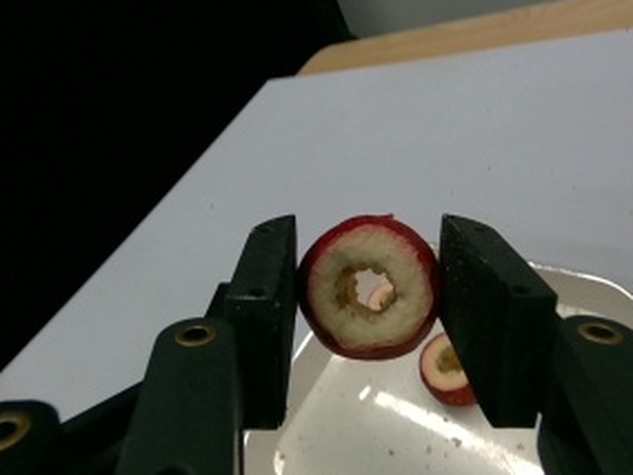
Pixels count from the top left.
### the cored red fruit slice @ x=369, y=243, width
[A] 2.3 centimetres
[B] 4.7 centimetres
[A]

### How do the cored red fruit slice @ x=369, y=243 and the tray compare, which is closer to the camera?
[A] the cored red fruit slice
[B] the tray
[A]

